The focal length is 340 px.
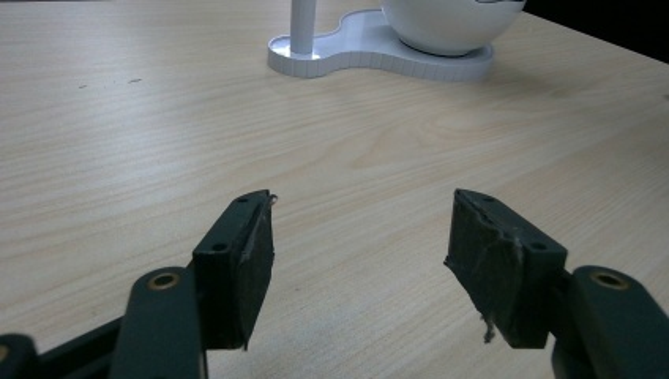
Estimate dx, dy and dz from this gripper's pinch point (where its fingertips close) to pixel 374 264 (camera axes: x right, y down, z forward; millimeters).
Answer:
(9, 27, 43)

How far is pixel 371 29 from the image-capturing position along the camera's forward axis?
36.0 centimetres

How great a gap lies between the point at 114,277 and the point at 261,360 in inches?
2.69

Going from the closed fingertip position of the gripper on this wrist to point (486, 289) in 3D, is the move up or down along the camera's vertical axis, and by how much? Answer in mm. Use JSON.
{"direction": "down", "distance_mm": 17}

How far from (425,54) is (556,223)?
0.202 meters

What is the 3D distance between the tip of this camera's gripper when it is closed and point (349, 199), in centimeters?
7.2

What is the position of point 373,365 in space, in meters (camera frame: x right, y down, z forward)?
(0.014, 0.064, 0.123)

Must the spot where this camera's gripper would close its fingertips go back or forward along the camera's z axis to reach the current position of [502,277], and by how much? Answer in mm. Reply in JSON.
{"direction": "back", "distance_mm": 38}

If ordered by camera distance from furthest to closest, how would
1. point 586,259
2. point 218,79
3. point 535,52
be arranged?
1. point 535,52
2. point 218,79
3. point 586,259

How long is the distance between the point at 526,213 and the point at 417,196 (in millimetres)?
64

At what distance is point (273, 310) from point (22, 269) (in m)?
0.099

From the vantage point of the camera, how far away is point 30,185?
0.537ft

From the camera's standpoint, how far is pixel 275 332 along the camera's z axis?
12.7 cm

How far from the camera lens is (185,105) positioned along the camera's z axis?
0.234 m

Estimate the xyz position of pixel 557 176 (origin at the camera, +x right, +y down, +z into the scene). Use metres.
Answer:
(0.151, -0.009, 0.230)

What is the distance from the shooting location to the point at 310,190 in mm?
187

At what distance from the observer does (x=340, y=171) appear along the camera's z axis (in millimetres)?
203

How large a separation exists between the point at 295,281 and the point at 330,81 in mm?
196

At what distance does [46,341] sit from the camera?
0.375 ft

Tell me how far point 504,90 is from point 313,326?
0.294 meters

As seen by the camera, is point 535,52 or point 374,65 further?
point 535,52

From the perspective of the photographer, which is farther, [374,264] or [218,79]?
[218,79]

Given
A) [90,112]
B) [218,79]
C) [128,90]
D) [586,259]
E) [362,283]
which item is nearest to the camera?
[362,283]

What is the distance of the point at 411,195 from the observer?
195mm

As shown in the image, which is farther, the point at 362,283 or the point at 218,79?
the point at 218,79

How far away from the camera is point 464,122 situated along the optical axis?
0.879 feet

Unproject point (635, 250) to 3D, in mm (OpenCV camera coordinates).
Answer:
(166, 33, 187)
